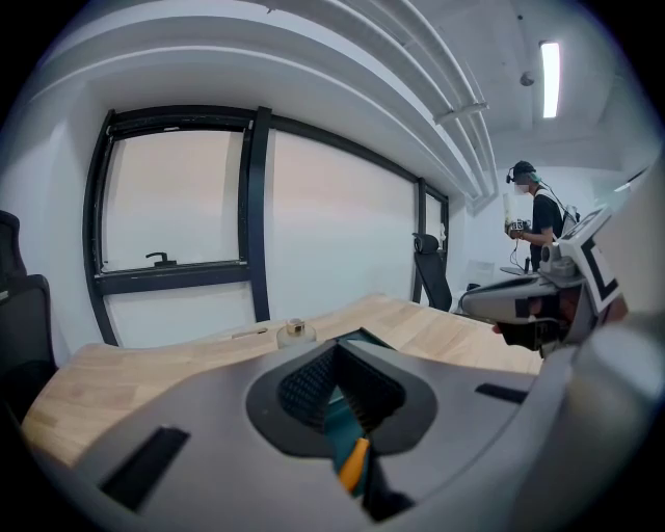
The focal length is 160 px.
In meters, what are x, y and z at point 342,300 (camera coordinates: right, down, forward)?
(0.073, 0.263, 1.139)

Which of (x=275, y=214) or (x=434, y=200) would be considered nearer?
(x=275, y=214)

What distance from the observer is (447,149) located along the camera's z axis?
44.25 inches

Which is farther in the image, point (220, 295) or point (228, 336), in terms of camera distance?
point (220, 295)

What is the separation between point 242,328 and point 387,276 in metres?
1.25

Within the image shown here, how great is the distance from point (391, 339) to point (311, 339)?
30.6cm

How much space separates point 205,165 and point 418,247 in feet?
4.47

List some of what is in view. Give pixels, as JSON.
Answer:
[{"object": "orange handle", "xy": [353, 464]}, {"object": "person", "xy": [535, 223]}]

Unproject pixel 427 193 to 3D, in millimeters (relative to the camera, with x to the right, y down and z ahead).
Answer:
(1186, -893, 1687)

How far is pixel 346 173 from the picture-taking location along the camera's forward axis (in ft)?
3.36

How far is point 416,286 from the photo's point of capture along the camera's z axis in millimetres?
1776

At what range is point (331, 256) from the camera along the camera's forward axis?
3.410 feet

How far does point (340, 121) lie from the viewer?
0.76 meters

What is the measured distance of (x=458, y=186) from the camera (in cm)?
167.1

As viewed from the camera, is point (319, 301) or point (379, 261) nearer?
point (319, 301)

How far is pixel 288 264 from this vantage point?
87.7 centimetres

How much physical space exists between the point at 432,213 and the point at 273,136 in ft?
6.82

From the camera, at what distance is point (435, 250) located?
46.77 inches
